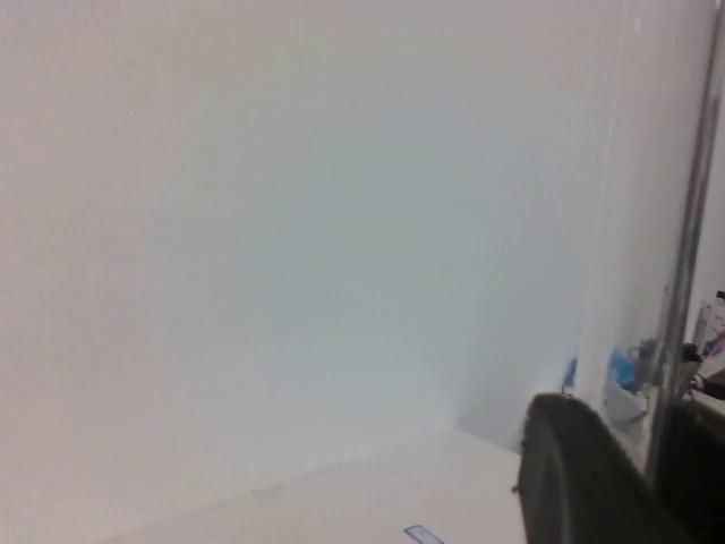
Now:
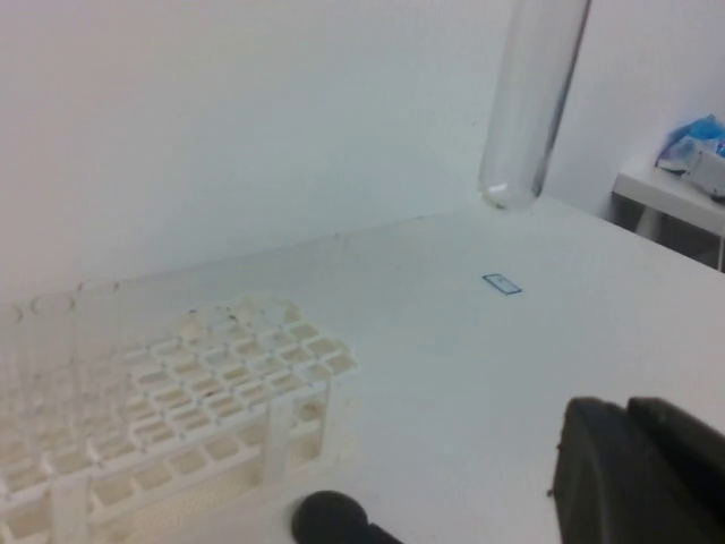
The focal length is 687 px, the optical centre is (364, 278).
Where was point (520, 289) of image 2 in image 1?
[443, 541]
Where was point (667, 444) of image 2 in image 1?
on the gripper
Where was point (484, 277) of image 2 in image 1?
[405, 530]
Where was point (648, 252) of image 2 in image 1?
hidden
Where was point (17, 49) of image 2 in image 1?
out of view
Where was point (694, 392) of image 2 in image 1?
out of view
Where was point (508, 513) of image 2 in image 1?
out of view
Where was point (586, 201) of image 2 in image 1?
[501, 433]
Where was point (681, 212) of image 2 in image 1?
hidden
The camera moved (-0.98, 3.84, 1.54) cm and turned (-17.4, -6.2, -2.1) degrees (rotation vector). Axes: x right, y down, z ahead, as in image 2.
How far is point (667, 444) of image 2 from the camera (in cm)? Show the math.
Same point in image 1: it moves with the camera, so can't triangulate
Depth by eye ≈ 9.9 cm
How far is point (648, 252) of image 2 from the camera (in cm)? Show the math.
Same point in image 1: hidden, so can't triangulate
Depth by eye ≈ 86.8 cm
